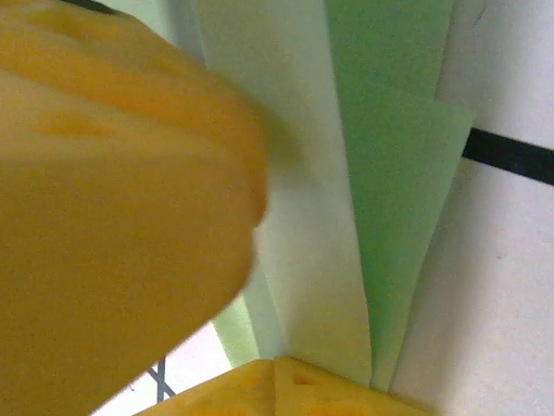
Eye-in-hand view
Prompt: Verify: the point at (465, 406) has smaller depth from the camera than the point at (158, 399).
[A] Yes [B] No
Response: [A] Yes

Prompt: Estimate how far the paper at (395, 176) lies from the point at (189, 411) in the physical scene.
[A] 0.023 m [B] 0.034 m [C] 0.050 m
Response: [C] 0.050 m

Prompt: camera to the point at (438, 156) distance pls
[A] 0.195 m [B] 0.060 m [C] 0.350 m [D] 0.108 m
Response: [B] 0.060 m

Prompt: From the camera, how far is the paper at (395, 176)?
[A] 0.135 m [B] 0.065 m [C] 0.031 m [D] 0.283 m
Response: [B] 0.065 m

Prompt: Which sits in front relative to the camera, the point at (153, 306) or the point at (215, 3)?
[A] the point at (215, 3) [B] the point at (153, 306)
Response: [B] the point at (153, 306)

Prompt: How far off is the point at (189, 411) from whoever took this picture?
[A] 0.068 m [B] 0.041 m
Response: [A] 0.068 m

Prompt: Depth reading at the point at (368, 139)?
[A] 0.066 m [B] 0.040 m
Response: [A] 0.066 m

